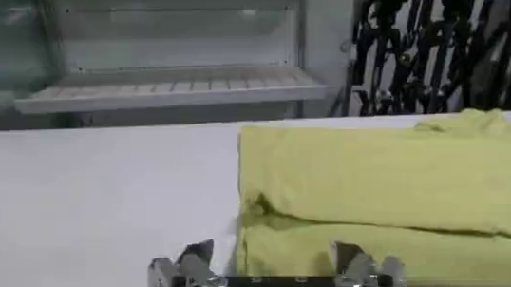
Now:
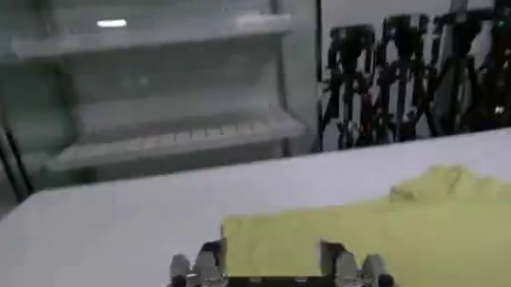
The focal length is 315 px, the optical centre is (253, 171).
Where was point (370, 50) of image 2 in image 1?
[417, 2]
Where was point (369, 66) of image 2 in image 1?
[413, 21]
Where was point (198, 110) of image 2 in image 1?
[202, 60]
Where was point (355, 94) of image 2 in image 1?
[390, 55]
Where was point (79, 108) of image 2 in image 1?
[62, 45]
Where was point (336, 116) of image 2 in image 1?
[359, 82]
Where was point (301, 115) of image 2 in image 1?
[321, 76]
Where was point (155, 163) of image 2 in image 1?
[149, 118]
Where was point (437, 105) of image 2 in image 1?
[475, 80]
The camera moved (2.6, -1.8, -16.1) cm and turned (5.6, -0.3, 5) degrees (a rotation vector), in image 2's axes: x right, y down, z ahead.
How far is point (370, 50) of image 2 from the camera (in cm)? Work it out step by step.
In image 1: (417, 2)
Lens distortion: small
With the camera's turn undone = (417, 2) rotated by (-5.6, 0.3, -5) degrees = (398, 27)
Shift in x = 398 - 370 = 28 px
Pixels from centre = 398 - 253 = 145 px
Depth = (focal length * move right - pixels from centre * move ahead) / shift = (315 * 2.6 - 145 * (-16.1)) / 28 = (819 - (-2334.5)) / 28 = 3153.5 / 28 = 112.6 cm
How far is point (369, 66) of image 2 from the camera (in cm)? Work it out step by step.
In image 1: (413, 21)
Lens distortion: small
With the camera's turn undone = (413, 21) rotated by (-5.6, 0.3, -5) degrees = (396, 44)
Shift in x = 396 - 369 = 27 px
Pixels from centre = 396 - 253 = 143 px
Depth = (focal length * move right - pixels from centre * move ahead) / shift = (315 * 2.6 - 143 * (-16.1)) / 27 = (819 - (-2302.3)) / 27 = 3121.3 / 27 = 115.6 cm
